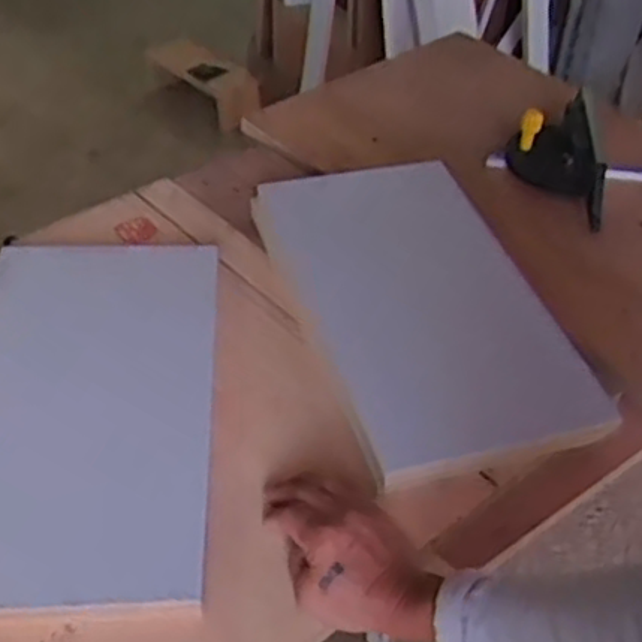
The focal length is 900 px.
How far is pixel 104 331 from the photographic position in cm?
85.9

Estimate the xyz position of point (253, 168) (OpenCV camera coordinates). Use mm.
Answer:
(-81, -183, 1095)

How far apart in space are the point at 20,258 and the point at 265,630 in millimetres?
453

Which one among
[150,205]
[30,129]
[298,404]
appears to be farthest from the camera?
[30,129]

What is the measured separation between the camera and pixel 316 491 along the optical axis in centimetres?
68.5

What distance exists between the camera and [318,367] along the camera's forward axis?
839mm

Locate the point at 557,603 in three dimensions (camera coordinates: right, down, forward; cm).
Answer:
(14.6, 17.5, 54.1)

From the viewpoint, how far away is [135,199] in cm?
103.6

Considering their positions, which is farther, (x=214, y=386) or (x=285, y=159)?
(x=285, y=159)

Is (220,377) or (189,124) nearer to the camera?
(220,377)

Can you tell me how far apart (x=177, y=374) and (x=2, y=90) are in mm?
2086

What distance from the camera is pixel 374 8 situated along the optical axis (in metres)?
2.105

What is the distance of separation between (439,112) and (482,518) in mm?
729

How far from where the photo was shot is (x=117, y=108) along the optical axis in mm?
2554

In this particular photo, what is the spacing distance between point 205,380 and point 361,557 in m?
0.269

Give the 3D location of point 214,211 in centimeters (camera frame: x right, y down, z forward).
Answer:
(-11.9, -12.2, 102.1)

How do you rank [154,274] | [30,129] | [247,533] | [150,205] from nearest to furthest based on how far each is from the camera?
1. [247,533]
2. [154,274]
3. [150,205]
4. [30,129]

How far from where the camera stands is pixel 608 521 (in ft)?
5.781

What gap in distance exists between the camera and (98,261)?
0.907 metres

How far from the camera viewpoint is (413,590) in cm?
63.7

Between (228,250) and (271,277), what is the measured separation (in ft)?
0.192

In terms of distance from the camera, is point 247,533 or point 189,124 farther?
point 189,124

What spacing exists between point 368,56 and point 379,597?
1777 mm
